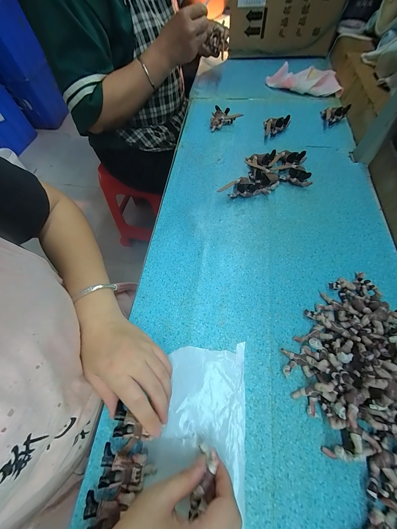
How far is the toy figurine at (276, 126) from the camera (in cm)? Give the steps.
Edges: (263, 128), (289, 123)
True span: about 6.3 cm
Span in the image = sqrt((289 - 263)^2 + (128 - 123)^2) = 26 px
Focal length: about 200 px
Distance = focal length * true span / span in the image = 200 * 6.3 / 26 = 48.5 cm
